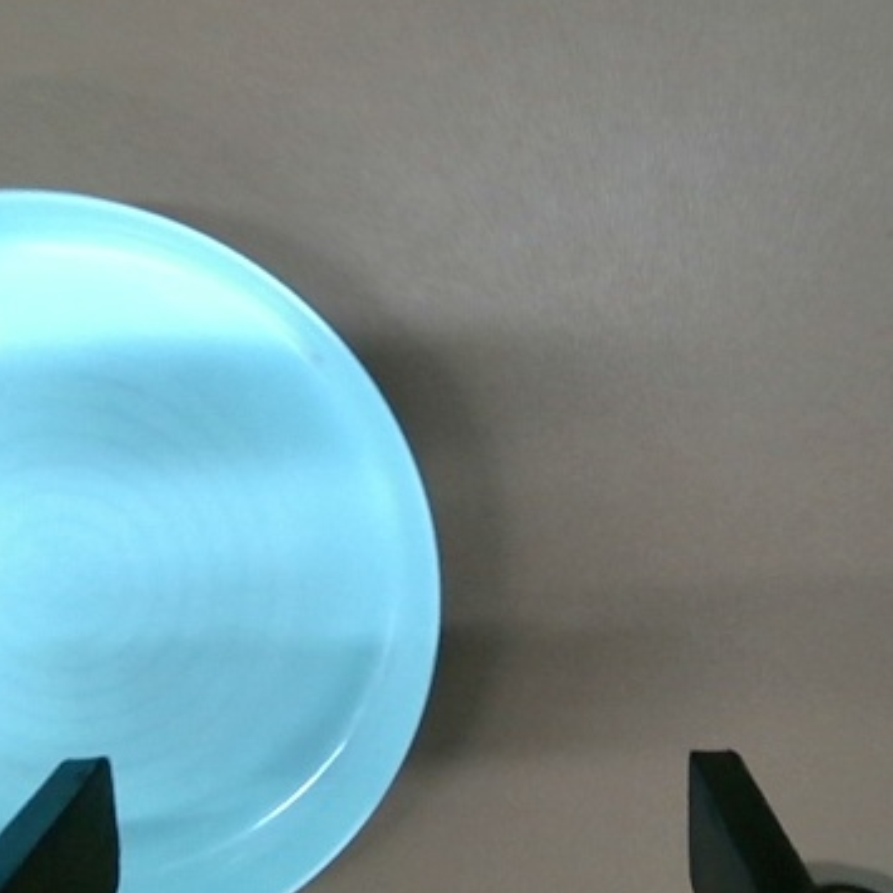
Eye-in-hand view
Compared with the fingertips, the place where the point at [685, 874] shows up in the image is lower.
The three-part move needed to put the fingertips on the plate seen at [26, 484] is 10 centimetres left, 3 centimetres up and 8 centimetres forward.
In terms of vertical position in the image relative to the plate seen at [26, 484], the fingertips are further down.
